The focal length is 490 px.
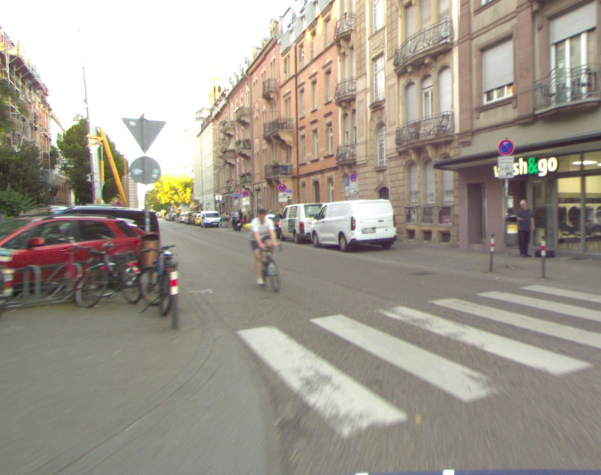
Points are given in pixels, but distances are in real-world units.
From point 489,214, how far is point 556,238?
3.22 m

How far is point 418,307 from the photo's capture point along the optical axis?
8.30 meters

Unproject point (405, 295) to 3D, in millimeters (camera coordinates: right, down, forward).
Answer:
(2101, 1156, 9588)

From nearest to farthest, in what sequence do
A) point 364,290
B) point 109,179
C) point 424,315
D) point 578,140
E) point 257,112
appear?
point 424,315, point 364,290, point 578,140, point 257,112, point 109,179

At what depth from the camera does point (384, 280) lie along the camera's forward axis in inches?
463

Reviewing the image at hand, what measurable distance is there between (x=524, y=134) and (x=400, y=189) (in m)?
8.79

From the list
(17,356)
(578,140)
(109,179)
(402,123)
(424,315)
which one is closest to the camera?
(17,356)

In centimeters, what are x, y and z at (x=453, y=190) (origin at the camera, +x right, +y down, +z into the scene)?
(605, -182, 1858)

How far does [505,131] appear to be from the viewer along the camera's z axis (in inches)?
588

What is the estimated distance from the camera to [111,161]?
56943mm

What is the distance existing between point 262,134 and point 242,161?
11.3 meters

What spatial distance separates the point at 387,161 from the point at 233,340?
18607mm

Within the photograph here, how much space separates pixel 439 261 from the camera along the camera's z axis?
1488 centimetres

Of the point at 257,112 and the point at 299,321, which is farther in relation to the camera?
the point at 257,112

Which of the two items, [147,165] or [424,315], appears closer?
[424,315]

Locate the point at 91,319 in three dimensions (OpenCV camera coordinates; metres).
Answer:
(-3.10, 1.30, 9.35)

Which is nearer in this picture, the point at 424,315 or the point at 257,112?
the point at 424,315

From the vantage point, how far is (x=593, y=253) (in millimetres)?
11628

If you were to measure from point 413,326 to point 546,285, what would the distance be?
381 cm

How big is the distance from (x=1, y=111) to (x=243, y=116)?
4308 centimetres

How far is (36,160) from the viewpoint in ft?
138

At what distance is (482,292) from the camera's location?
352 inches

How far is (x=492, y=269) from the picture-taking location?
38.6ft
